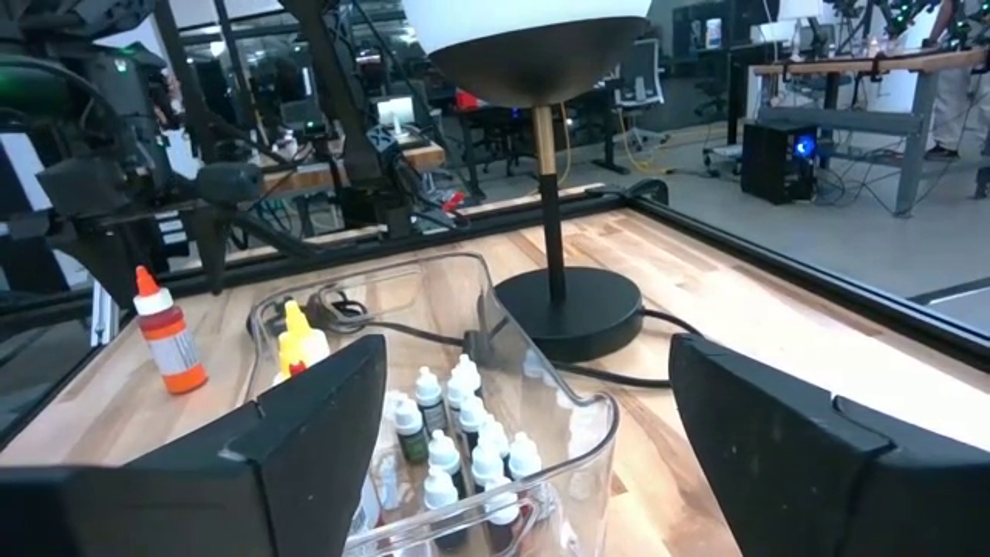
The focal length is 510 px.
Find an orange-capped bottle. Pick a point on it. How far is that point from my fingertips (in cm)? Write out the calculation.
Where the fingertips would meet: pixel (544, 366), depth ~ 10.9 cm
Orange-capped bottle: pixel (160, 314), depth ~ 43.6 cm
Forward = object depth - fingertip depth = 43.6 - 10.9 = 32.7 cm
Right of the fingertips ~ -30.3 cm
Down from the fingertips ~ 1.2 cm
Total distance = sqrt(forward**2 + right**2 + down**2) = sqrt(32.7**2 + (-30.3)**2 + 1.2**2) = 44.6 cm
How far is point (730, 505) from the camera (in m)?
0.09
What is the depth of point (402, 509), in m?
0.30
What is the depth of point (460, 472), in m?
0.28
